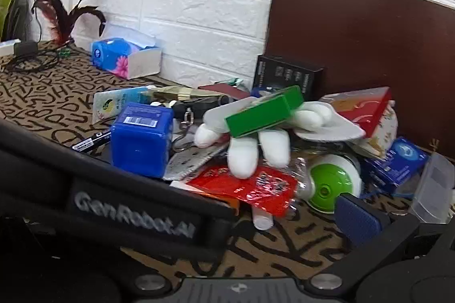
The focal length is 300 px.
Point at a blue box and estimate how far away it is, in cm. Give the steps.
Pixel: (142, 130)
Edge pixels: (111, 135), (171, 143)
Apparent size = sqrt((171 - 111)**2 + (143 - 135)**2) = 61 px
Physical size ~ 5.8 cm
Distance = focal length * physical size / apparent size = 300 * 5.8 / 61 = 28.5 cm
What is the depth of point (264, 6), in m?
0.504
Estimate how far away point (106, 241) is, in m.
0.068
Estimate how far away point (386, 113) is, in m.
0.344
